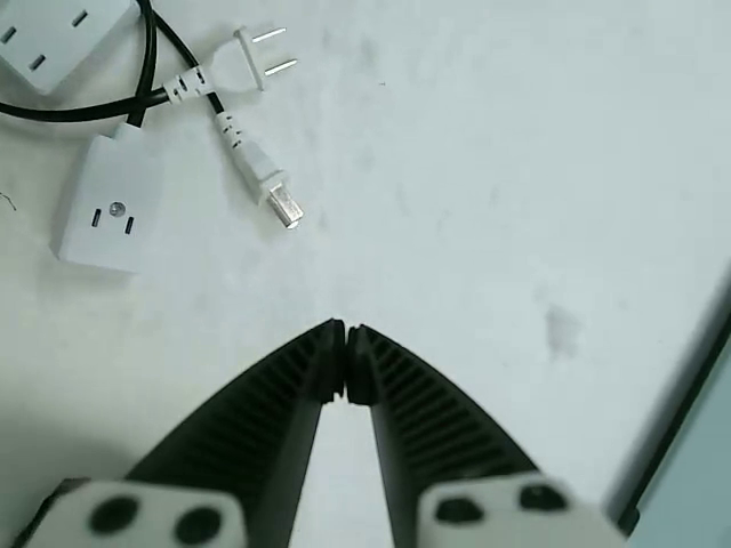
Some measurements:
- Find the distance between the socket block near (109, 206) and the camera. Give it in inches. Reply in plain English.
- 7.4 in or so.
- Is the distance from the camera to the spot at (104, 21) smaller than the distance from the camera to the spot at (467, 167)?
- Yes.
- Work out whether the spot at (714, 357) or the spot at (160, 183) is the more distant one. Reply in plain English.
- That would be the spot at (714, 357).
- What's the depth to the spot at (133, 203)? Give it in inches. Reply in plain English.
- Close to 7.6 in.
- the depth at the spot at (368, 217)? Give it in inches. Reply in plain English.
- About 9.0 in from the camera.
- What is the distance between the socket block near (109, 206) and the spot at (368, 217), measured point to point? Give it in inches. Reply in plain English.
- ~4.0 in
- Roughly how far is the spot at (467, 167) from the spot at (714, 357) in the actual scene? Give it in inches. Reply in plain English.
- About 6.8 in, straight-line.
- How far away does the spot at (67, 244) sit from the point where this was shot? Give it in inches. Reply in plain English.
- Roughly 7.3 in.
